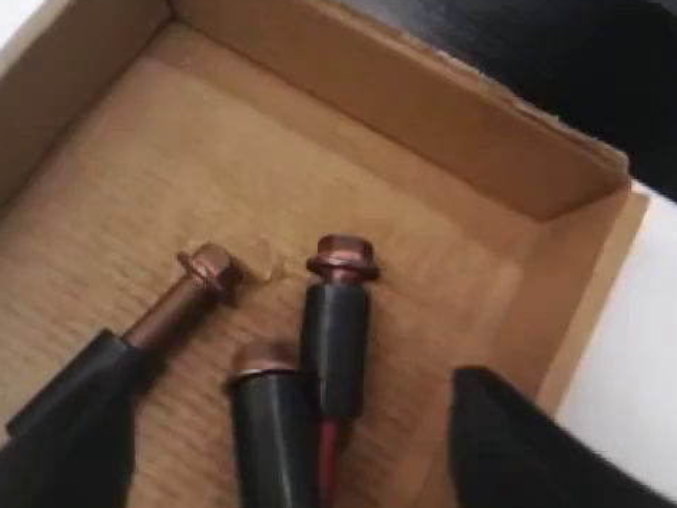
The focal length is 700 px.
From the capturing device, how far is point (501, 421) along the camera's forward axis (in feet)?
0.330

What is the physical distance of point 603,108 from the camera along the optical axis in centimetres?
25.0

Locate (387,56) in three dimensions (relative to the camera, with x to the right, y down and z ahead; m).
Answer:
(0.013, -0.055, 0.195)

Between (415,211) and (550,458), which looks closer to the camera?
(550,458)

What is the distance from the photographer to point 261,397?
0.180 m

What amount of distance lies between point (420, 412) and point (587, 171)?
82mm

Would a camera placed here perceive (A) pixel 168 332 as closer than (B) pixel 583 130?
Yes

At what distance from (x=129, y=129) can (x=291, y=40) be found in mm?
59

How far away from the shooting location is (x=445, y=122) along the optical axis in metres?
0.205

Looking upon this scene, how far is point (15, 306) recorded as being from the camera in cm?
20.0

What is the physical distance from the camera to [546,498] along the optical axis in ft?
0.287

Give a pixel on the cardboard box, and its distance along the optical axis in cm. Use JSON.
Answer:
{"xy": [381, 70], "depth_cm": 20.0}

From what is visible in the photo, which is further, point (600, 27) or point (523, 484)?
point (600, 27)

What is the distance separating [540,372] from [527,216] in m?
0.067

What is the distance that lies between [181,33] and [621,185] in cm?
14.2

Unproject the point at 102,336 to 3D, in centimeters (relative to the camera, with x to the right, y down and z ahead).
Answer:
(-6.4, 2.2, 18.9)

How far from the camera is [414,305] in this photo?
0.708 ft

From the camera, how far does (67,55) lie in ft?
0.644
